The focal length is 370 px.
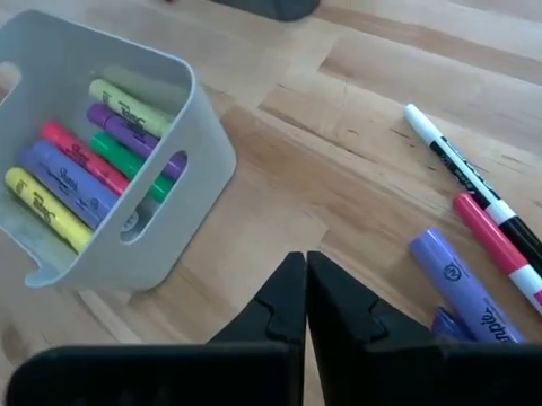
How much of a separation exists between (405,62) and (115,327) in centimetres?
26.7

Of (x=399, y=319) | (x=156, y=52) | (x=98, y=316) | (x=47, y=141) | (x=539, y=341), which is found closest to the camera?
(x=399, y=319)

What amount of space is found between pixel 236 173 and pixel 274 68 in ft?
0.301

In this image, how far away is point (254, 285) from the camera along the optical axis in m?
0.225

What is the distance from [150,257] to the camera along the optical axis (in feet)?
0.711

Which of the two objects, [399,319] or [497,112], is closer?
[399,319]

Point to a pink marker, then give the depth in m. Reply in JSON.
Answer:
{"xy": [516, 271], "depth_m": 0.180}

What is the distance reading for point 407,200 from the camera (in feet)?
0.712

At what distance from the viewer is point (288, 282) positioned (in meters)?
0.082

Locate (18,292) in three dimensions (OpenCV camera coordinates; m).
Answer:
(-0.194, 0.069, 0.279)

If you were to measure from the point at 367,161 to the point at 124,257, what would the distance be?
6.10 inches

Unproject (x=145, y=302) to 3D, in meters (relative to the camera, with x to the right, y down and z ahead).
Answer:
(-0.084, 0.067, 0.243)

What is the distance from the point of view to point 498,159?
8.27 inches

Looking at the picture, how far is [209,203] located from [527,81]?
0.214 meters

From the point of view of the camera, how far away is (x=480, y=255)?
19.5cm

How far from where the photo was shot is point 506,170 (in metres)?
0.207

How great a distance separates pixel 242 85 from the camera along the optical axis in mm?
288

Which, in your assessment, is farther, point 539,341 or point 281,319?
point 539,341
